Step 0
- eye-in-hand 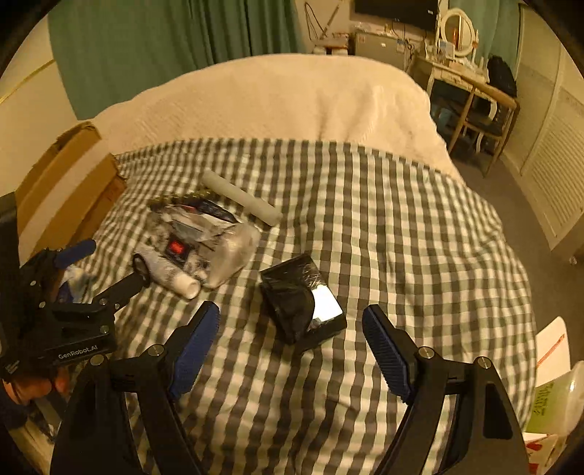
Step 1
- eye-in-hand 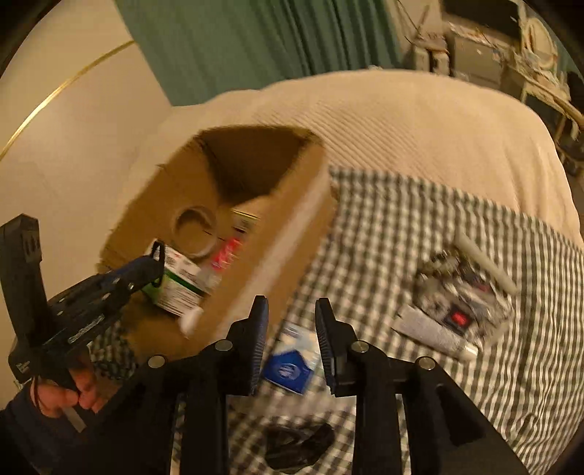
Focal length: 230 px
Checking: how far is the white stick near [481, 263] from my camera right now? About 21.3 cm.
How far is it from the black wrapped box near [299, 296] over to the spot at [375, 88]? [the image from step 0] About 42.8 cm.
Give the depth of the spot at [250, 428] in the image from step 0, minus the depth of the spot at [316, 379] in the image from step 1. -8.6 cm.
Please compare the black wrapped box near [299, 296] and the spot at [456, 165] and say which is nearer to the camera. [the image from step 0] The black wrapped box near [299, 296].
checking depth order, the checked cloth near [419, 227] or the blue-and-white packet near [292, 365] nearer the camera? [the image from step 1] The blue-and-white packet.
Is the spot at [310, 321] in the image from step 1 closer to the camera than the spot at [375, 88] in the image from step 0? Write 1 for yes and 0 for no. 1
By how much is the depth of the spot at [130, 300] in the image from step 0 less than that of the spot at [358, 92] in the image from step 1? 16.9 cm.
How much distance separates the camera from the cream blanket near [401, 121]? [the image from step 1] About 31.8 cm.
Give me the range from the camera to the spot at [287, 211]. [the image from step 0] About 24.9 cm.
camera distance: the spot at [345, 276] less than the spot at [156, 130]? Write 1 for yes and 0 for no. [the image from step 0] 1
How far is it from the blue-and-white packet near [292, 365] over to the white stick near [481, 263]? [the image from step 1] About 26.5 cm.
